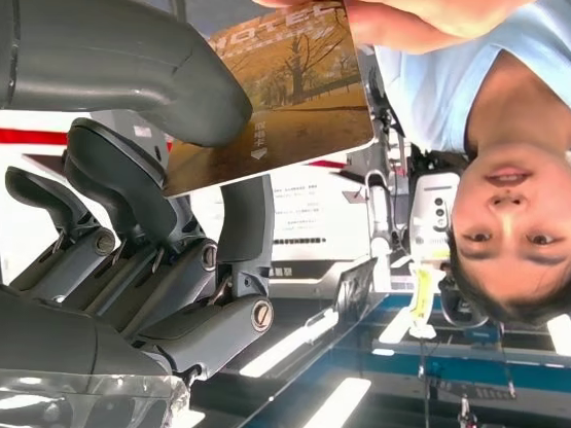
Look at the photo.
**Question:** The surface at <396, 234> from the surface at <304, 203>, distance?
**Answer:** 3.90 m.

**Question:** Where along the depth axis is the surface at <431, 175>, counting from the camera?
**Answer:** 1.79 m.

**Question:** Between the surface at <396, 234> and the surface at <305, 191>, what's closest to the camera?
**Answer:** The surface at <396, 234>.

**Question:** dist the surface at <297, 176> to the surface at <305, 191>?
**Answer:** 0.23 m.

